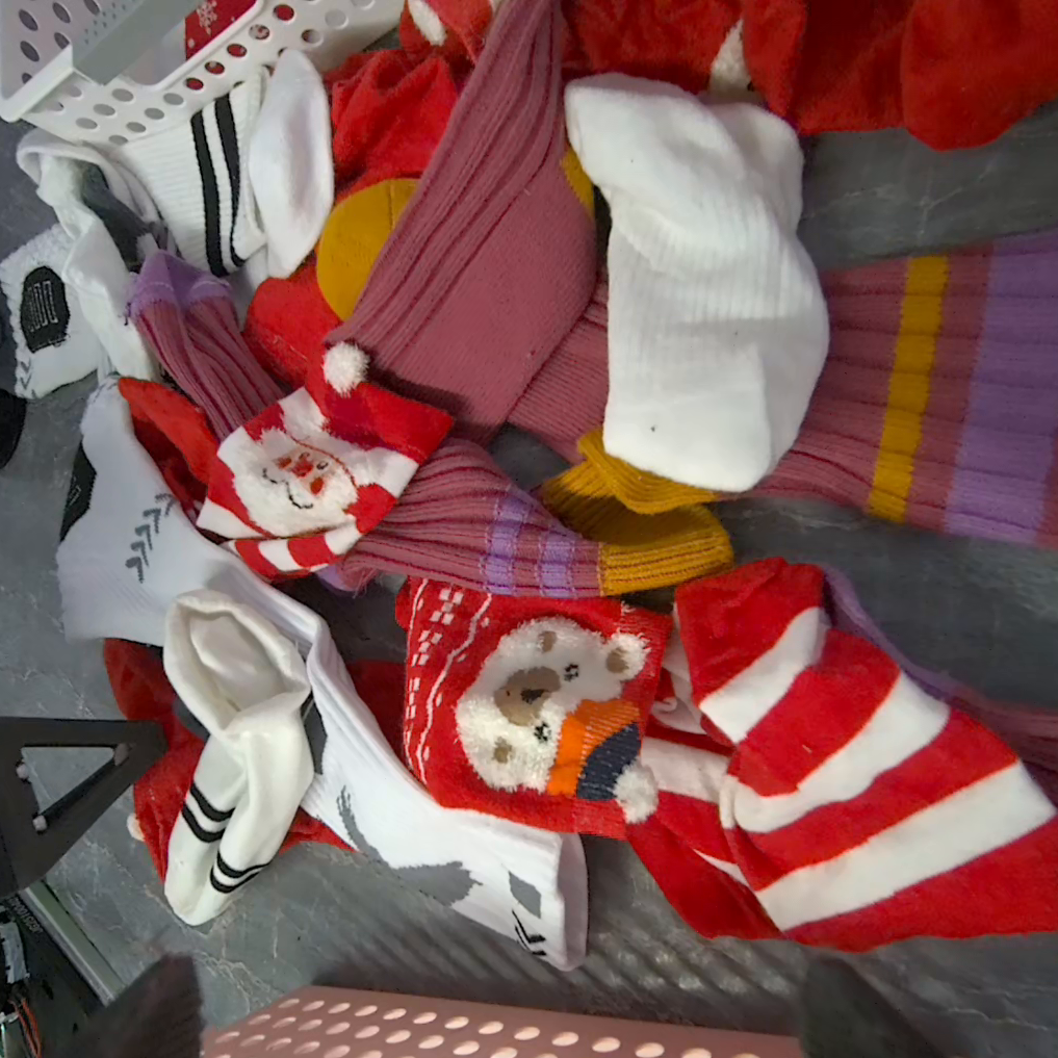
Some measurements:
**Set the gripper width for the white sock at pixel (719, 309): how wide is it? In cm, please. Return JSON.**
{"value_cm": 5.7}

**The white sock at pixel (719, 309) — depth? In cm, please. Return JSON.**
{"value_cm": 20.3}

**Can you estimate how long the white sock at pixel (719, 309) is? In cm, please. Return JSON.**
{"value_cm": 10.9}

